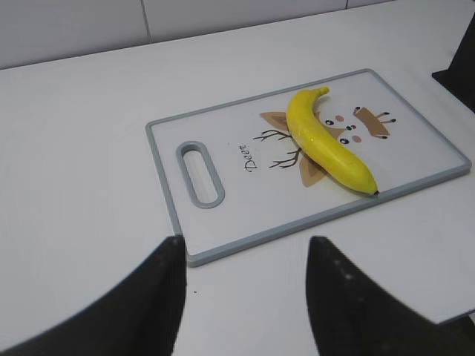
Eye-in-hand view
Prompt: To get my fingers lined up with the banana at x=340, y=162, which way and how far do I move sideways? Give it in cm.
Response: 11.0 cm right

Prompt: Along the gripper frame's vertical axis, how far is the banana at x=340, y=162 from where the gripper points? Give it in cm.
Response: 7.0 cm down

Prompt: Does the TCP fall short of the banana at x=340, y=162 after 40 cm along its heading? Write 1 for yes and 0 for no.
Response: 0

